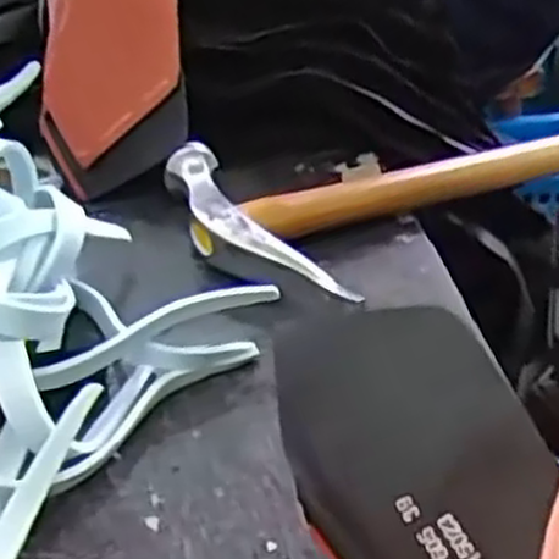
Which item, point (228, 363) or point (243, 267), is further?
point (243, 267)

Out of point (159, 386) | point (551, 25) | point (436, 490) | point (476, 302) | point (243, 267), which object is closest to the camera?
point (436, 490)

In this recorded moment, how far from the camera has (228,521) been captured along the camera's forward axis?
1.021 ft

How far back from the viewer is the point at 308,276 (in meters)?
0.390

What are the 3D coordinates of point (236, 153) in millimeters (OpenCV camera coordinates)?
(-23, -68, 510)

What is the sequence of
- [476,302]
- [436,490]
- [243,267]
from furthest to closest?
[476,302], [243,267], [436,490]

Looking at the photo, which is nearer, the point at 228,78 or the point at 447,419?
the point at 447,419

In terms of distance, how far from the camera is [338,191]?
44.6 centimetres

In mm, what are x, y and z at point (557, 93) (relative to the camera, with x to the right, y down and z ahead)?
(558, -374, 1919)

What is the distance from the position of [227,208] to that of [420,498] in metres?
0.193

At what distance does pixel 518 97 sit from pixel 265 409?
0.986 metres

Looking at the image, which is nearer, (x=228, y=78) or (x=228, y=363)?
(x=228, y=363)

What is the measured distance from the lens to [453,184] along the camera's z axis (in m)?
0.467

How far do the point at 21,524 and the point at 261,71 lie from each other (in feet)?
0.920

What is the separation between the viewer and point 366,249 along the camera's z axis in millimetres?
439

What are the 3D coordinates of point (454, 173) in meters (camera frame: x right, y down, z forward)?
(0.087, -0.052, 0.472)

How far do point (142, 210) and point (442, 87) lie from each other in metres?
0.178

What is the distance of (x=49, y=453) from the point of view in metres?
0.308

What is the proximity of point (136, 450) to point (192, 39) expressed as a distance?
9.75 inches

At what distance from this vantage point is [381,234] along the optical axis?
446 millimetres

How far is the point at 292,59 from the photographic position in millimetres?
492

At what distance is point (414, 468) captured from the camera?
0.867 feet

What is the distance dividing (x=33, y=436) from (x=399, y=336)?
4.99 inches
